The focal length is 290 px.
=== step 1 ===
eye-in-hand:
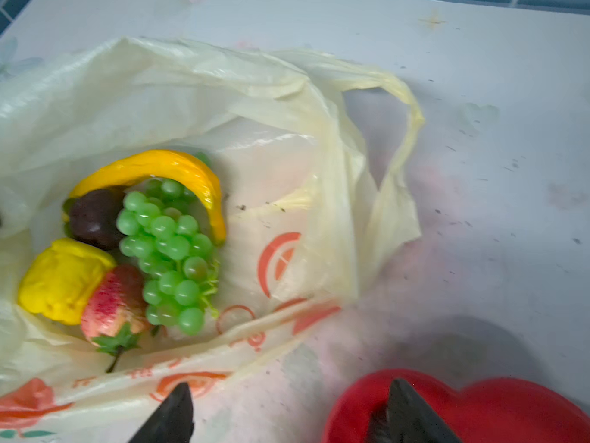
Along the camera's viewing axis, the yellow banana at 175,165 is 26.9 cm out.
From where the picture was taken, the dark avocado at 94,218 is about 26.0 cm away.
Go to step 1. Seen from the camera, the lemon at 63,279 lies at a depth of 23.2 cm.
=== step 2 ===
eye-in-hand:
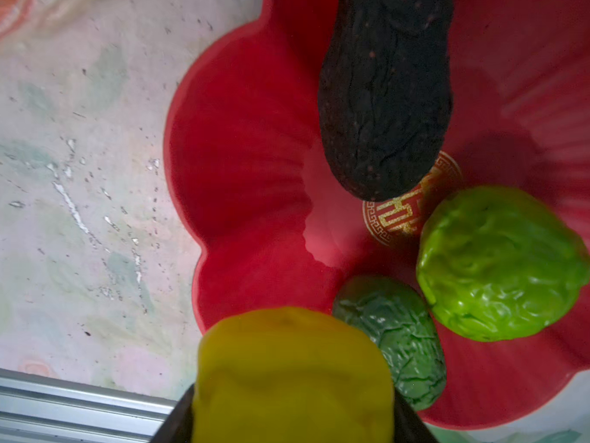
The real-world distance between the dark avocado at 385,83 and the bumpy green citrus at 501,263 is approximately 8.8 cm.
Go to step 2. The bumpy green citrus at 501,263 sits 12.8 cm from the camera.
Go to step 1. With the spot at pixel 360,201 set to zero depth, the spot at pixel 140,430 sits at -14.5 cm.
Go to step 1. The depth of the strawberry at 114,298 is 22.5 cm.
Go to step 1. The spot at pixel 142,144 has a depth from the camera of 25.7 cm.
